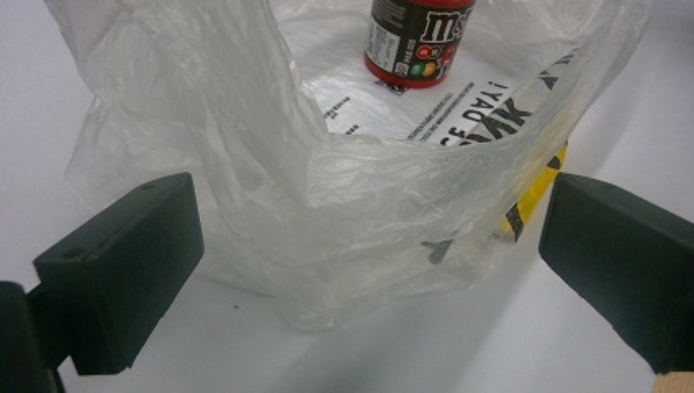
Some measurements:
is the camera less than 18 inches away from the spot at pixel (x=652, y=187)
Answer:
yes
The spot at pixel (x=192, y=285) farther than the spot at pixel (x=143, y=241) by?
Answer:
3.2 inches
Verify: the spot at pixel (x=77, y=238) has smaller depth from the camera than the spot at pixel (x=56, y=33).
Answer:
yes
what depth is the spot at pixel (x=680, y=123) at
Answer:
10.2 inches
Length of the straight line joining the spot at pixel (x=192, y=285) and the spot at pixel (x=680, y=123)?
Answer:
13.5 inches
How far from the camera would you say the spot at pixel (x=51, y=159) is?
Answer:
7.1 inches
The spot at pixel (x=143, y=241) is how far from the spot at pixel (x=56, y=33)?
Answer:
10.8 inches
